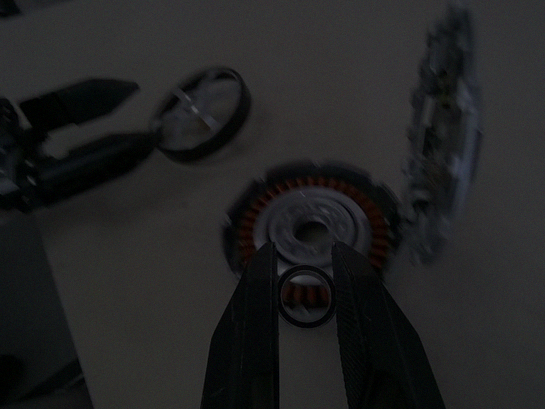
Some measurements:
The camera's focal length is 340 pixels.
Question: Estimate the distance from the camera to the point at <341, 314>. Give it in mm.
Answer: 79 mm

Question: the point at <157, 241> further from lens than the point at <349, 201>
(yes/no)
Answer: Yes

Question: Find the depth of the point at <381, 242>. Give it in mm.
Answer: 157 mm

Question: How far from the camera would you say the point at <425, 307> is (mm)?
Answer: 151 mm

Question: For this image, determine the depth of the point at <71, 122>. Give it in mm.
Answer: 232 mm

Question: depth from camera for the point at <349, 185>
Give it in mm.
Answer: 180 mm

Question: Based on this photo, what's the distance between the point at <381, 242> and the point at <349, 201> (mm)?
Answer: 27 mm

